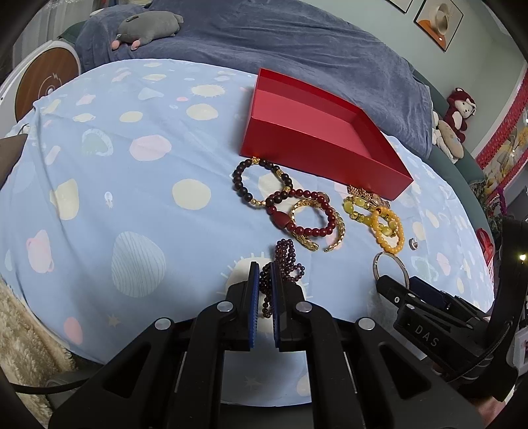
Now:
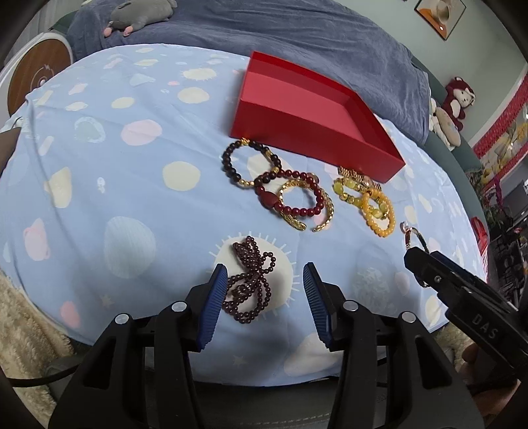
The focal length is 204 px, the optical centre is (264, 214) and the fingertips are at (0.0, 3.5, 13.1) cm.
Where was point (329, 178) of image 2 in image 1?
[339, 197]
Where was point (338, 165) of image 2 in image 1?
[347, 183]
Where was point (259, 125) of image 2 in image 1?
[269, 143]
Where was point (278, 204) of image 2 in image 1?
[290, 224]
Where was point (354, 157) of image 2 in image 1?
[363, 175]
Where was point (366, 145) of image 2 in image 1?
[374, 162]
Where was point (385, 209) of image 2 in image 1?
[394, 227]
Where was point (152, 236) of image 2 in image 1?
[162, 254]
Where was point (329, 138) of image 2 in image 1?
[339, 156]
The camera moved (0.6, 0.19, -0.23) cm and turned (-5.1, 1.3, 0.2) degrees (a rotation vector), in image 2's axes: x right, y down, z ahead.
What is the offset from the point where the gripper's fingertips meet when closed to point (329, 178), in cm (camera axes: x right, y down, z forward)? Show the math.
Same point in image 1: (339, 197)
Lens distortion: small
With the camera's turn undone = (339, 197) rotated by (5.1, -1.3, -0.2) degrees = (335, 178)
Parallax in x = 335 - 329 = 6 px, too small to triangulate
Depth by eye ≈ 23.2 cm
Right of the camera ≈ 7.8 cm
Down from the camera ≈ -4.3 cm
Offset = (right, down, depth) - fingertips = (7.8, -4.3, 23.2) - (0.0, 3.5, 13.1) = (7.8, -7.8, 10.1) cm
Would closing now pinch that exact spot? no
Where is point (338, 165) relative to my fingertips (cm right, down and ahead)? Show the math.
Same point in image 1: (347, 183)
Lens distortion: small
With the camera's turn undone = (347, 183) rotated by (5.1, -1.3, -0.2) degrees = (343, 164)
Parallax in x = 343 - 338 = 5 px, too small to triangulate
Depth by eye ≈ 24.8 cm
Right of the camera ≈ 9.6 cm
Down from the camera ≈ -6.4 cm
Offset = (right, down, depth) - fingertips = (9.6, -6.4, 24.8) - (0.0, 3.5, 13.1) = (9.6, -9.9, 11.7) cm
Would closing now pinch that exact spot? no
